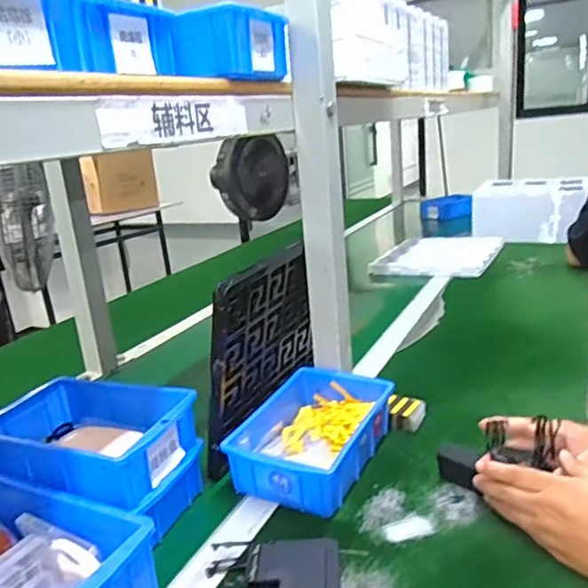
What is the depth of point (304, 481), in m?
0.636
